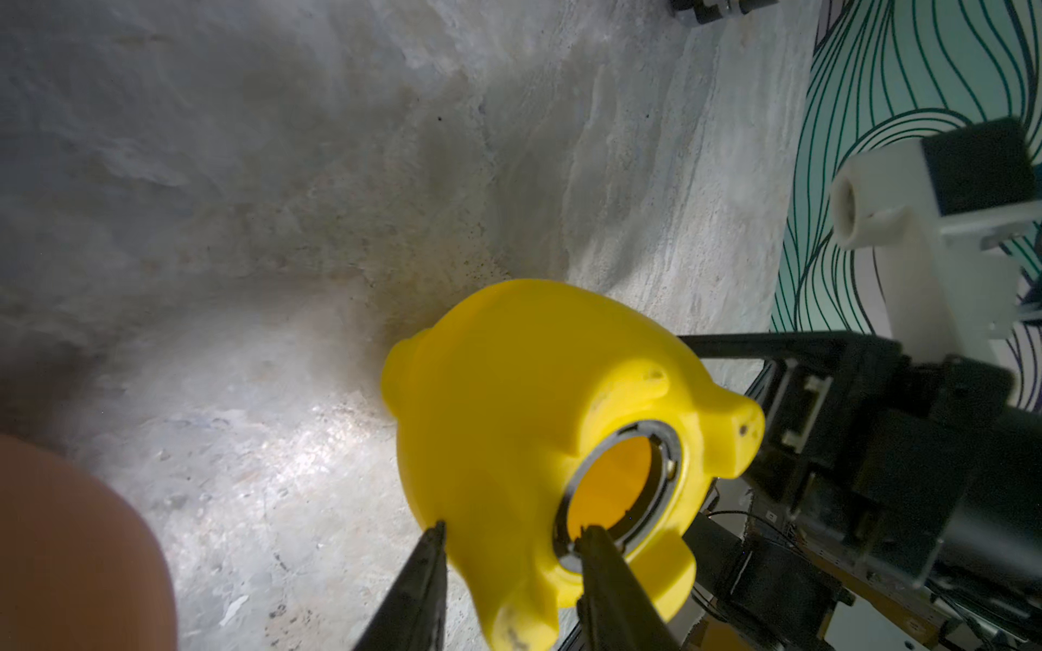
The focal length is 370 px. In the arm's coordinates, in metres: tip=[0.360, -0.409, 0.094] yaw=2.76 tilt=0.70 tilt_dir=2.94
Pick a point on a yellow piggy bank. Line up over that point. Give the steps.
Yellow piggy bank: at (535, 367)
Going straight down, the gripper lands at: (513, 538)
Error right in the picture ≈ 0.013 m
Error up in the picture ≈ 0.040 m
Picture right, in the arm's axes = (cos(yaw), sin(yaw)) = (cos(2.76), sin(2.76)) = (-0.928, 0.372)
Picture up, in the arm's axes = (-sin(yaw), cos(yaw)) = (-0.372, -0.928)
Move = error right × picture right + error up × picture up = 0.013 × (-0.928, 0.372) + 0.040 × (-0.372, -0.928) = (-0.027, -0.032) m
Target = tip + move = (0.360, -0.409) + (-0.027, -0.032) = (0.333, -0.441) m
Length of the move = √((-0.027)² + (-0.032)²) = 0.042 m
Lined up before moving (within 0.02 m)? 0.042 ≥ 0.02, so no
